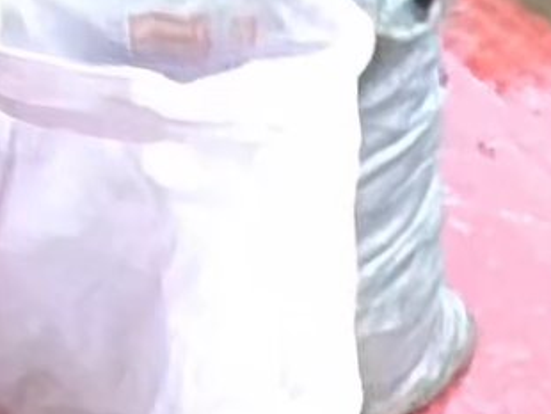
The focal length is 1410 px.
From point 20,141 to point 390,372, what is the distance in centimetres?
60.6

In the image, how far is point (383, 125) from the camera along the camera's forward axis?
1400 mm

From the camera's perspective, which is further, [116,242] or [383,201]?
[383,201]

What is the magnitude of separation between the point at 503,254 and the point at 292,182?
842mm

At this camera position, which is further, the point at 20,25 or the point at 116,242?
the point at 20,25

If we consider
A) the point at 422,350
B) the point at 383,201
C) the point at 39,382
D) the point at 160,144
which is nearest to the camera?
the point at 160,144

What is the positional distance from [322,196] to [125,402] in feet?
0.800

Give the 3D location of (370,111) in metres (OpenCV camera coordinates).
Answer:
(0.093, -0.093, 1.380)

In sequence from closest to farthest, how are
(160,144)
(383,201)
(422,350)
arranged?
(160,144) → (383,201) → (422,350)

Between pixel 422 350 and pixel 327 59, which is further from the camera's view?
pixel 422 350

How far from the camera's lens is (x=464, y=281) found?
1810 mm

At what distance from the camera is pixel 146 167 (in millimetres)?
1062

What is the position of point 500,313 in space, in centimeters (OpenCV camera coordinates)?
(29.0, 13.7, 179.9)

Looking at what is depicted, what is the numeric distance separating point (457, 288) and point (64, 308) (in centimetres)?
74.9

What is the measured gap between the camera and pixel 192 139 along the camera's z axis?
105.7cm

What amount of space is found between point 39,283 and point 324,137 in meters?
0.260

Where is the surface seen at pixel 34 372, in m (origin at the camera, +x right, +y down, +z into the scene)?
(-0.202, 0.139, 1.188)

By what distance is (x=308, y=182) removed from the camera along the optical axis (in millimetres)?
1181

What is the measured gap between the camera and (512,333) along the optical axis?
1.778 meters

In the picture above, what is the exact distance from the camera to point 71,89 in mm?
1041

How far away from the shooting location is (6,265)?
3.681ft

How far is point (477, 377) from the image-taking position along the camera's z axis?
67.46 inches

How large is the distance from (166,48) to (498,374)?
654mm
